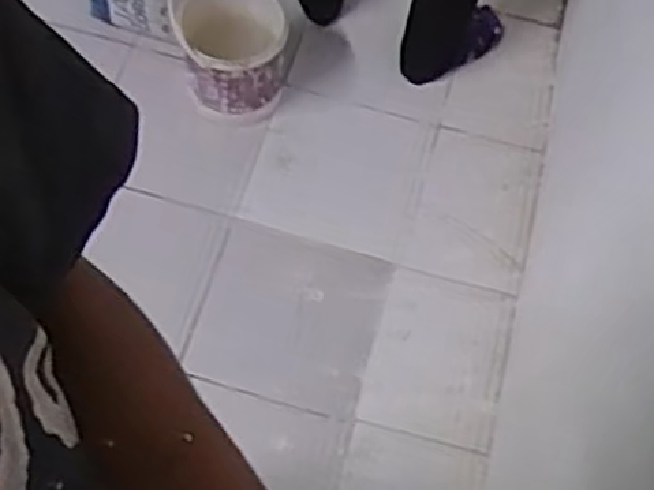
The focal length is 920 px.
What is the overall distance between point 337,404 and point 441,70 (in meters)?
0.621

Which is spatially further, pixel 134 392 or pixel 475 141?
pixel 475 141

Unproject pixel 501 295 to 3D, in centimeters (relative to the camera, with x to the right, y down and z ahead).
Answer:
(28.4, 8.2, 149.2)

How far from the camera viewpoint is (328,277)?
4.940ft

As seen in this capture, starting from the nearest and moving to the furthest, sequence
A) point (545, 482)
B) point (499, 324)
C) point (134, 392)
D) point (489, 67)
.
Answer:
point (134, 392)
point (545, 482)
point (499, 324)
point (489, 67)

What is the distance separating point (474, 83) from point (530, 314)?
453 mm

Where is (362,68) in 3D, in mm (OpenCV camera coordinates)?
(63, -314, 1645)

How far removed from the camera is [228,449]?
1.326 feet

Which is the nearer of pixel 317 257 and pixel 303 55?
pixel 317 257

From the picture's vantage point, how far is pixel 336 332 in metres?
1.480

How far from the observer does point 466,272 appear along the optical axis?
4.958 feet

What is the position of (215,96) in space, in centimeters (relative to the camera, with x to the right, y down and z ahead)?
(-19.1, -25.3, 157.3)

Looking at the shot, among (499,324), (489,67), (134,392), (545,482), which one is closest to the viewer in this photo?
(134,392)

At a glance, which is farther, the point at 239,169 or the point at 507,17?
the point at 507,17

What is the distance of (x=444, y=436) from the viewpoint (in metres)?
1.406

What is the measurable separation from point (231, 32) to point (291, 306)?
48.4 centimetres

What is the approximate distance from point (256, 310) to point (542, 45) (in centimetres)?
75.4

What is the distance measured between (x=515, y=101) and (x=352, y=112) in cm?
28.7

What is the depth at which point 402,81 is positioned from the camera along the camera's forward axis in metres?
1.645

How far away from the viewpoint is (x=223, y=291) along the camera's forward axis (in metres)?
1.505

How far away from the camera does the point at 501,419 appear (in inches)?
55.41

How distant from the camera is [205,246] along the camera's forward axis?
1.530 meters

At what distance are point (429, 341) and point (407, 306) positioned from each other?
6.8 cm
